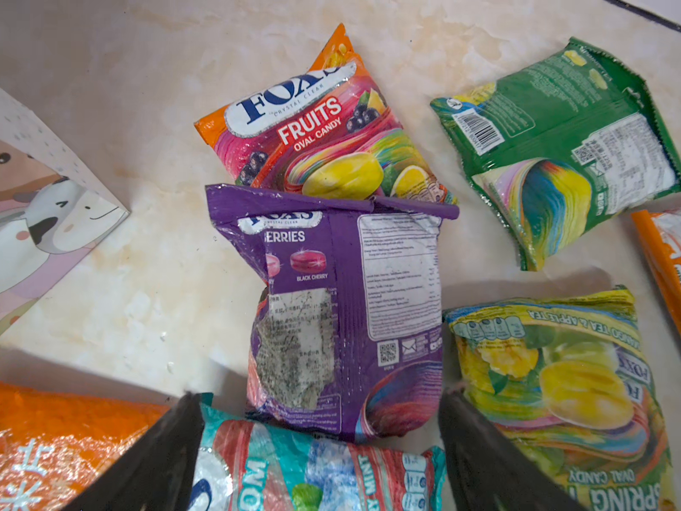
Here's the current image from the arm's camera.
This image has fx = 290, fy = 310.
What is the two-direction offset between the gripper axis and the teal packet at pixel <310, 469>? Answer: It's 0.5 cm left and 6.7 cm down in the gripper's frame.
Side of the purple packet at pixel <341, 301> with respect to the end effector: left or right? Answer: Right, no doubt.
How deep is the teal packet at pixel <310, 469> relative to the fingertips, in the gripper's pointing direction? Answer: Looks like 1.8 cm.
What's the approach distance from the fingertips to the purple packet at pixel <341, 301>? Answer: 5.6 cm in the pointing direction.
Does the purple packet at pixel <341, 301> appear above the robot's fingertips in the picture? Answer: Yes.
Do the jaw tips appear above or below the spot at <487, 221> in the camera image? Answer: The jaw tips appear below the spot at <487, 221> in the camera image.
